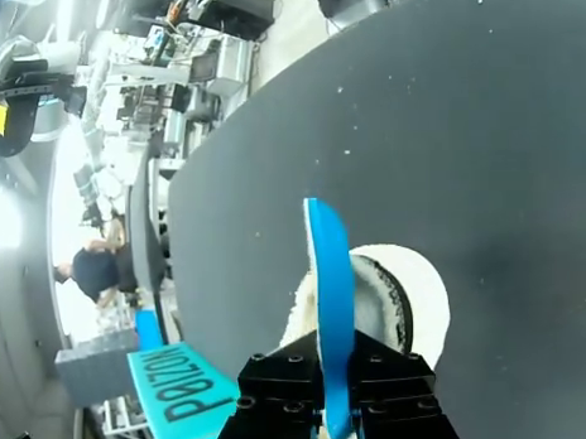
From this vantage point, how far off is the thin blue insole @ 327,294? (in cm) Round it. 8 cm
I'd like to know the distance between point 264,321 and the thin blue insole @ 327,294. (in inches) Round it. 8 in
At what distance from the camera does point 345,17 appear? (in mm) 730 mm
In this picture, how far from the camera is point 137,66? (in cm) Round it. 155 cm
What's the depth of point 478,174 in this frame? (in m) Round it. 0.11 m
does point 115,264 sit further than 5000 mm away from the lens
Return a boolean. false
